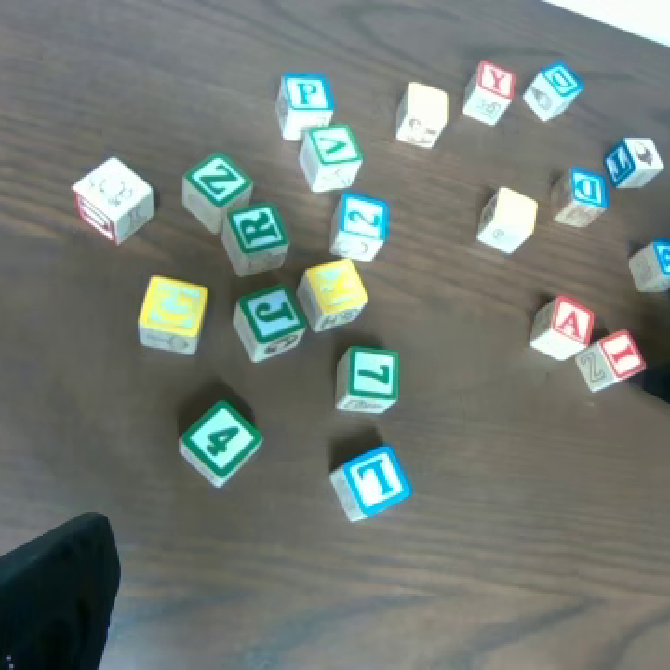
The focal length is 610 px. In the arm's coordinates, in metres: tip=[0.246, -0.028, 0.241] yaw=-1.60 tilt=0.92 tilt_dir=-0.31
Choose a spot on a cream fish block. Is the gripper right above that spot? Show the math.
Cream fish block: pixel (509, 213)
Going straight down, the gripper lands at: (235, 585)
Offset right in the image ~ 0.155 m
Offset up in the image ~ 0.243 m
Image right, in the arm's axes = (cos(yaw), sin(yaw)) = (cos(-1.60), sin(-1.60)) = (-0.029, -1.000)
Image up, in the arm's axes = (-sin(yaw), cos(yaw)) = (1.000, -0.029)
Move = offset right * image right + offset up * image up = 0.155 * (-0.029, -1.000) + 0.243 * (1.000, -0.029) = (0.239, -0.162) m
Target = tip + move = (0.246, -0.028) + (0.239, -0.162) = (0.485, -0.190) m
Distance to move = sqrt(0.239**2 + (-0.162)**2) = 0.289 m
Lined up (within 0.02 m)? 0.289 >= 0.02, so no
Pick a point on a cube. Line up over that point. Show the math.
Cube: pixel (174, 298)
Going straight down, the gripper lands at: (235, 585)
Offset right in the image ~ -0.051 m
Offset up in the image ~ 0.140 m
Image right, in the arm's axes = (cos(yaw), sin(yaw)) = (cos(-1.60), sin(-1.60)) = (-0.029, -1.000)
Image up, in the arm's axes = (-sin(yaw), cos(yaw)) = (1.000, -0.029)
Move = offset right * image right + offset up * image up = -0.051 * (-0.029, -1.000) + 0.140 * (1.000, -0.029) = (0.141, 0.047) m
Target = tip + move = (0.246, -0.028) + (0.141, 0.047) = (0.387, 0.019) m
Distance to move = sqrt(0.141**2 + 0.047**2) = 0.149 m
Already lined up (within 0.02 m)? 0.149 >= 0.02, so no
